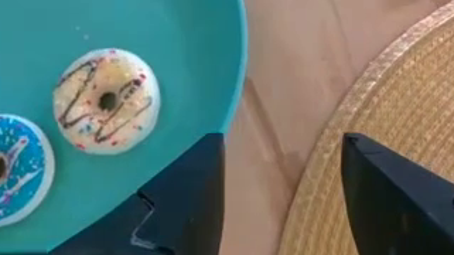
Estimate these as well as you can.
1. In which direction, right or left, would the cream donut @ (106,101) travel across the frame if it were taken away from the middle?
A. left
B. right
A.
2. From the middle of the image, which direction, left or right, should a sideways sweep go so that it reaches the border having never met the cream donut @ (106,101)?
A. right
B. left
A.
